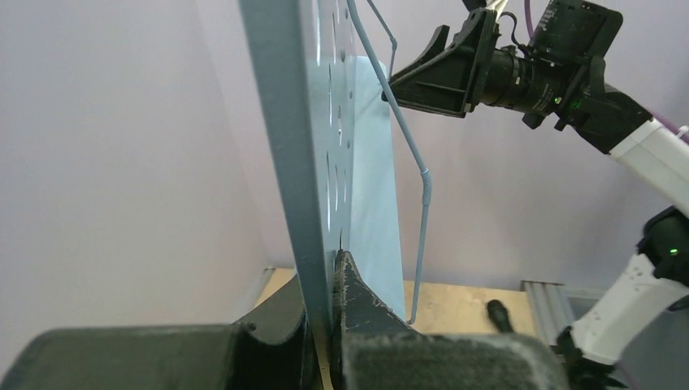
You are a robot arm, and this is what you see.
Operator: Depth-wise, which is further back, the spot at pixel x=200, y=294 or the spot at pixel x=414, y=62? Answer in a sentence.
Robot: Seen from the camera, of the spot at pixel x=200, y=294 and the spot at pixel x=414, y=62 the further one is the spot at pixel x=200, y=294.
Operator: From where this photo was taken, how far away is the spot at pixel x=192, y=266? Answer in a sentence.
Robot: In camera coordinates, the spot at pixel x=192, y=266 has a depth of 76.2 cm.
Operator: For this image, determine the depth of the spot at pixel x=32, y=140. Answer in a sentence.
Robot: The distance from the camera to the spot at pixel x=32, y=140 comes out to 45.4 cm.
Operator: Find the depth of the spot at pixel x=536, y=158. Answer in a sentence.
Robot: The z-distance from the camera to the spot at pixel x=536, y=158 is 74.2 cm.
